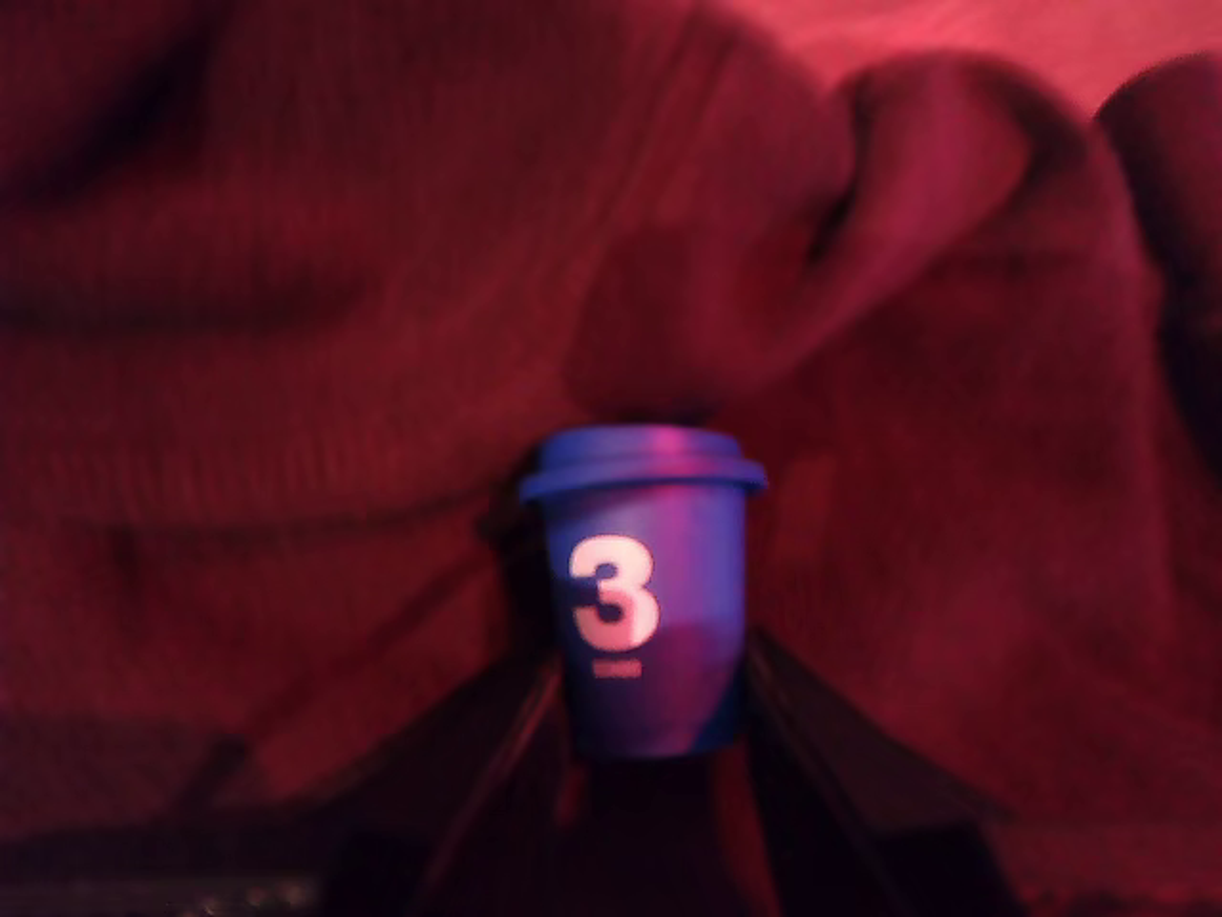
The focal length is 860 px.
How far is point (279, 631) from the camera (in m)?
0.121
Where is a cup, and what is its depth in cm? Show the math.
Pixel: (642, 505)
Edges: (642, 426), (642, 757)
Apparent size = 757 - 426 = 331 px
True size ≈ 4.2 cm
Depth = focal length × true size / apparent size = 860 × 4.2 / 331 = 10.9 cm
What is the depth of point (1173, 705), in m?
0.153
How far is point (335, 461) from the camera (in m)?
0.122
